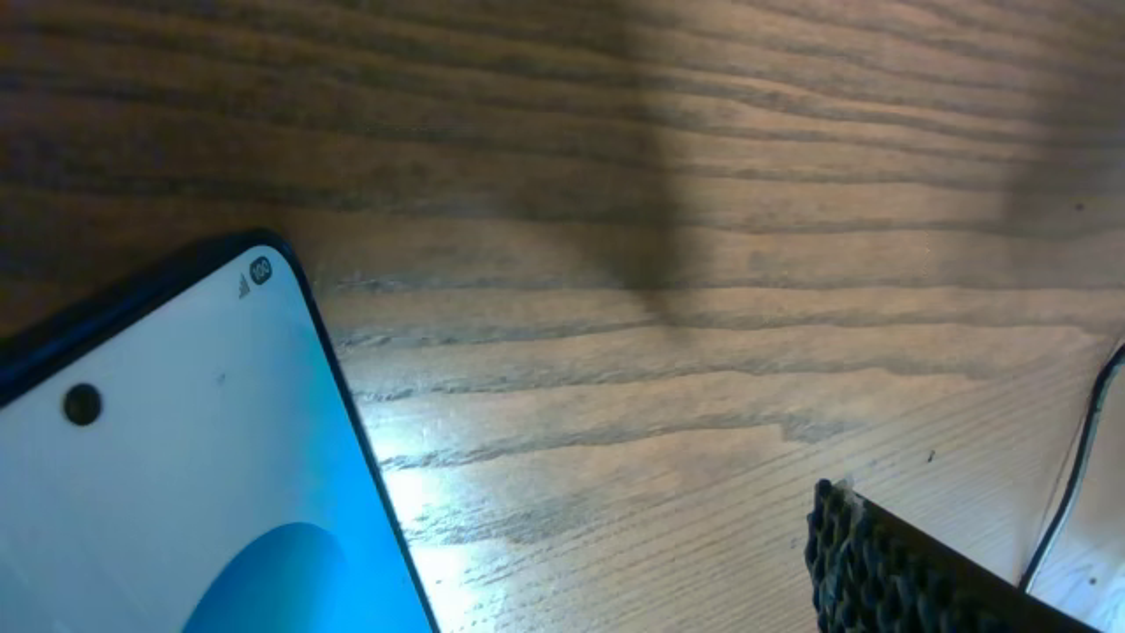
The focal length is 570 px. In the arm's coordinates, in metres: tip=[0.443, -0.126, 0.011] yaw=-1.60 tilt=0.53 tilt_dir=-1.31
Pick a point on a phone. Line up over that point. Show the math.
Phone: at (197, 516)
Spot straight below the gripper: (507, 456)
Error right in the image ≈ -0.050 m
Error up in the image ≈ 0.013 m, after correcting for the viewing angle (in raw pixels, the point is below the landing spot)
Image right, in the arm's axes = (cos(yaw), sin(yaw)) = (cos(-1.60), sin(-1.60)) = (-0.029, -1.000)
Image up, in the arm's axes = (-sin(yaw), cos(yaw)) = (1.000, -0.029)
Move = error right · image right + error up · image up = -0.050 · (-0.029, -1.000) + 0.013 · (1.000, -0.029) = (0.014, 0.050) m
New position = tip + move = (0.443, -0.126) + (0.014, 0.050) = (0.457, -0.076) m
Length of the move = √(0.014² + 0.050²) = 0.052 m
Lined up before moving (within 0.02 m)? 0.052 ≥ 0.02, so no
